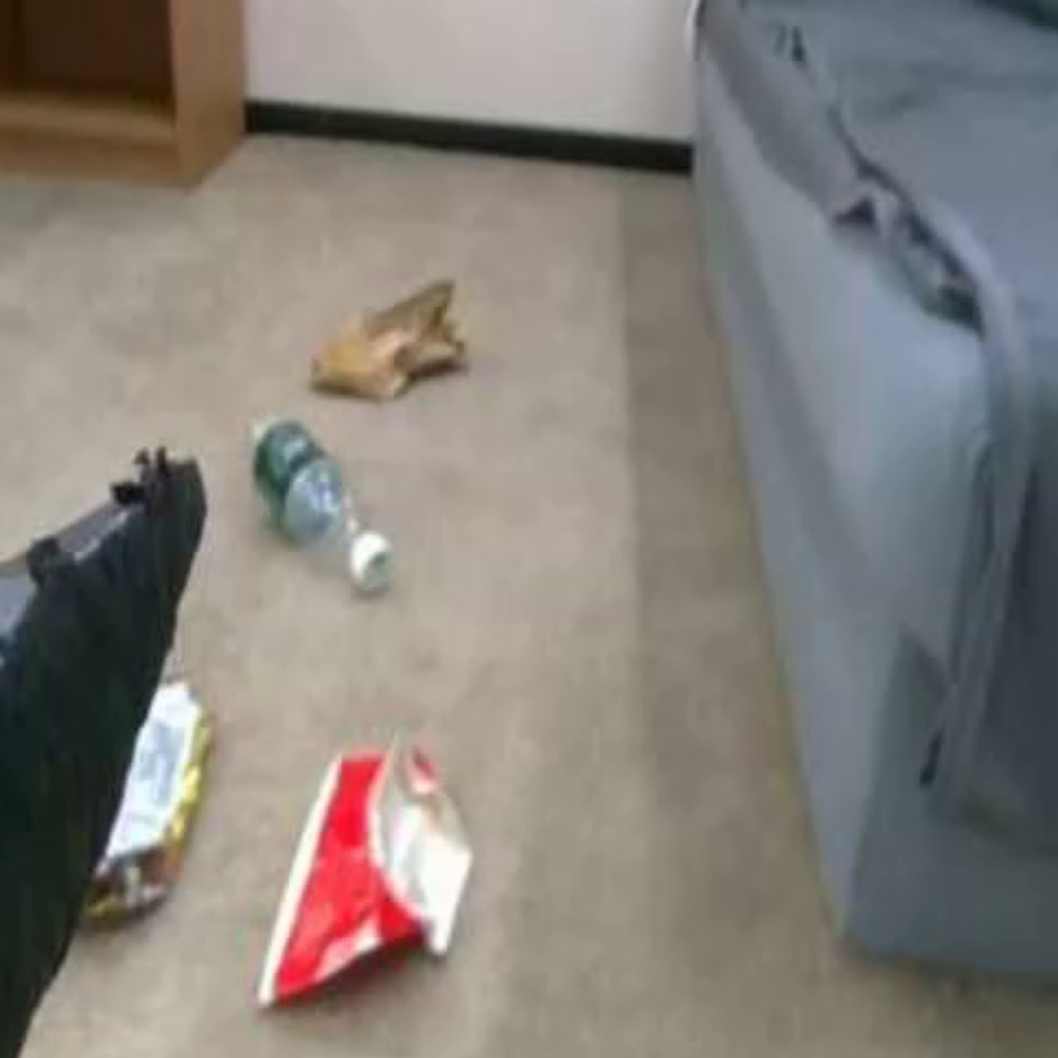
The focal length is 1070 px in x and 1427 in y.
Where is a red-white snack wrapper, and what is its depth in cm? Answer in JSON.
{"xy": [380, 868], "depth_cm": 60.1}
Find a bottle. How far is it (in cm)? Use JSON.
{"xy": [301, 480], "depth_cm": 90.2}
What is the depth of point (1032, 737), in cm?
48.1
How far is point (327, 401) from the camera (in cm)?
114.7
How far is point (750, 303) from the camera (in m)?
0.961
